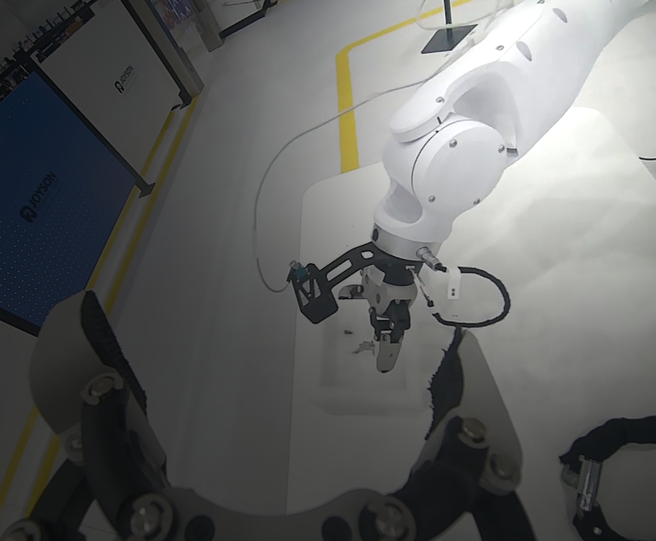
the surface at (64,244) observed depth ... 5.9 feet
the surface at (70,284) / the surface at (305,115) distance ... 6.4 feet
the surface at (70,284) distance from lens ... 5.9 feet
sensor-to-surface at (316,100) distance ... 8.0 feet
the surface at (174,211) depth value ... 7.5 feet
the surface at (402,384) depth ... 1.5 feet
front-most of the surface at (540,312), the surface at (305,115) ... the surface at (540,312)
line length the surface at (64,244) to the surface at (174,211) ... 2.5 feet
